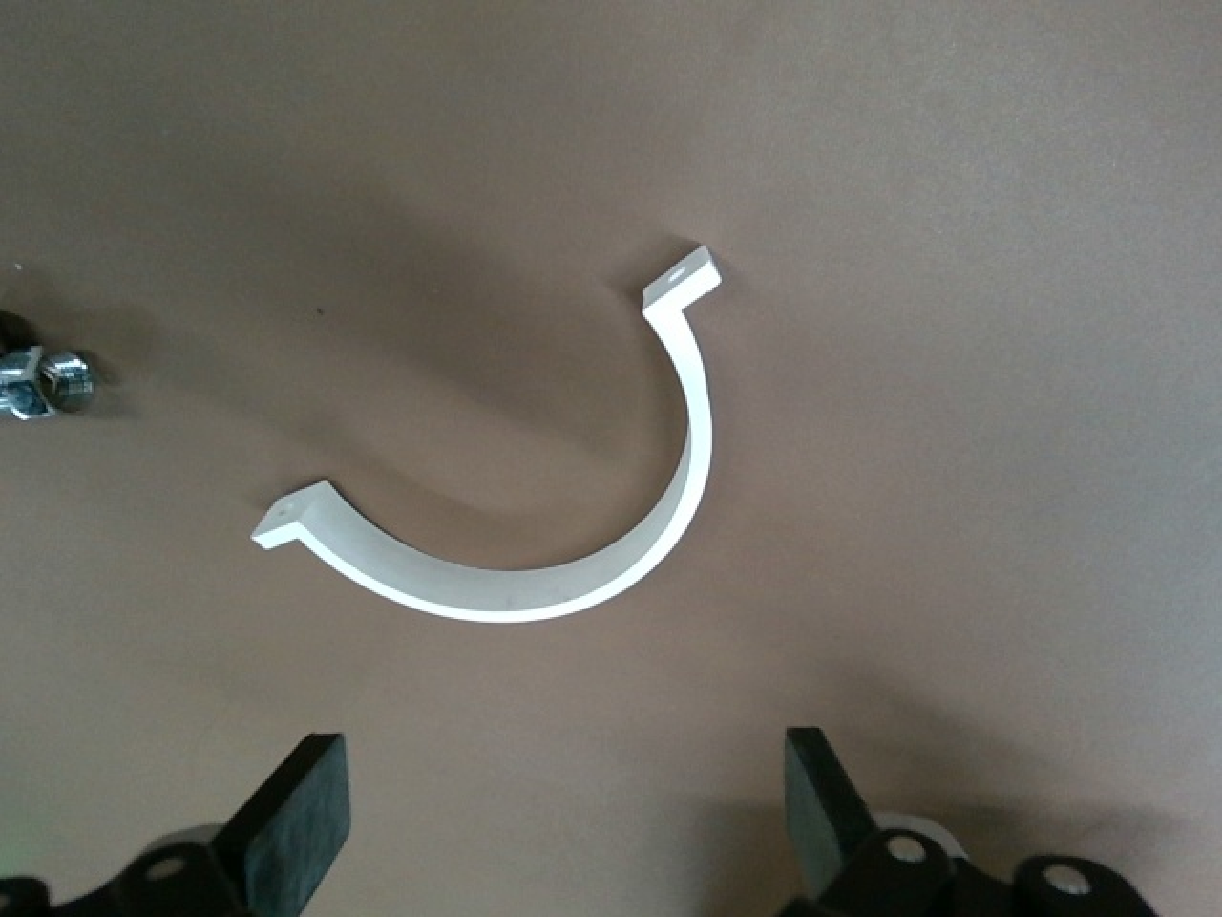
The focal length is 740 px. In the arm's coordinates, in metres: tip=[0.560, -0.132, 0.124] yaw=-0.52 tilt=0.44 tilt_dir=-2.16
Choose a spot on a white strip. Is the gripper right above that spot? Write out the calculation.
White strip: pixel (316, 516)
Spot straight below the gripper: (598, 458)
Error right in the picture: about -0.105 m
Error up in the picture: about -0.018 m
Picture right, in the arm's axes = (cos(yaw), sin(yaw)) = (cos(-0.52), sin(-0.52)) = (0.868, -0.497)
Picture up, in the arm's axes = (-sin(yaw), cos(yaw)) = (0.497, 0.868)
Move = error right * picture right + error up * picture up = -0.105 * (0.868, -0.497) + (-0.018) * (0.497, 0.868) = (-0.100, 0.037) m
Goal = tip + move = (0.560, -0.132) + (-0.100, 0.037) = (0.460, -0.095) m
Distance to move = sqrt((-0.100)^2 + 0.037^2) = 0.107 m
Lined up (within 0.02 m)? 0.107 >= 0.02, so no
